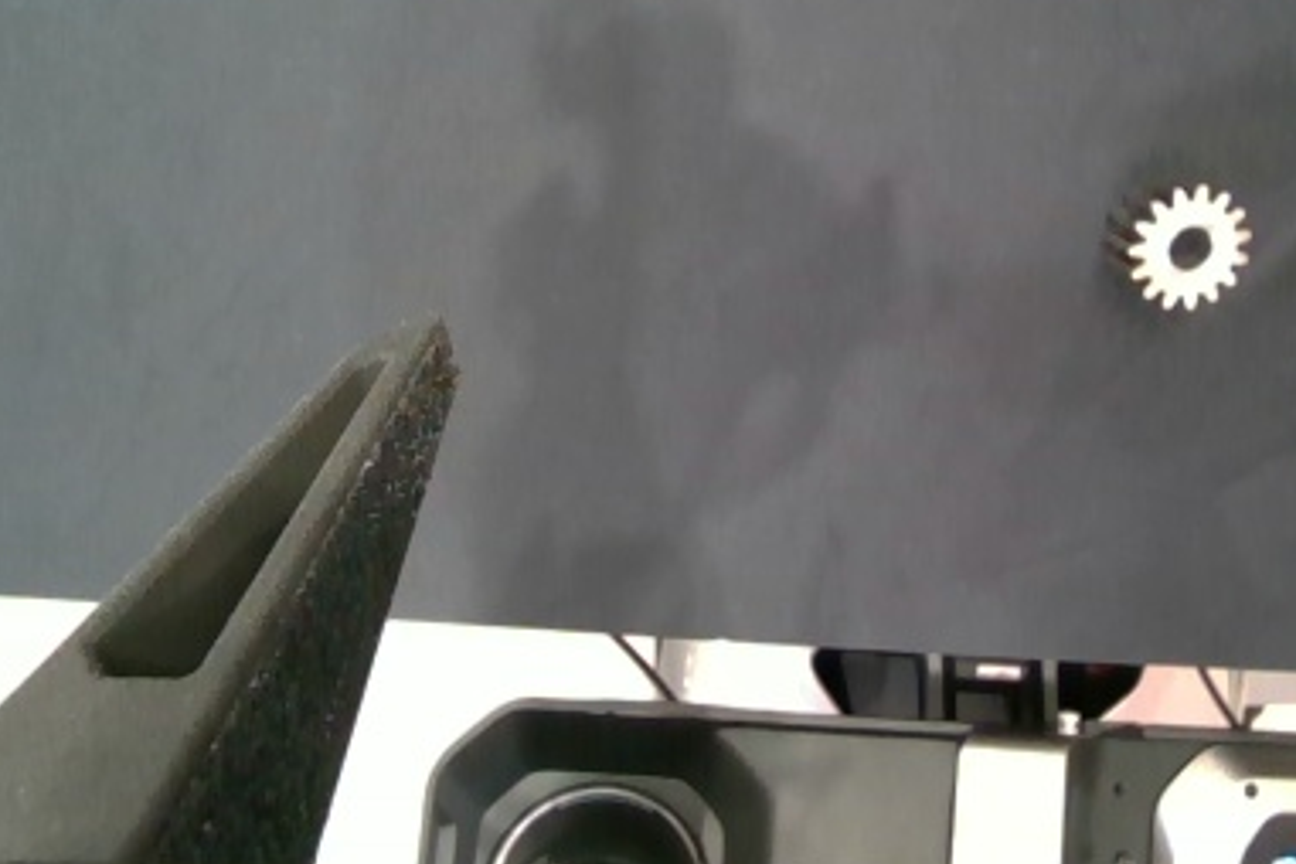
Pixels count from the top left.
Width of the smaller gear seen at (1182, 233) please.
The real-world width of the smaller gear seen at (1182, 233) is close to 1.8 inches.

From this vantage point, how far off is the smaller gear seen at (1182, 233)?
The distance between the lens and the smaller gear seen at (1182, 233) is 14.8 inches.

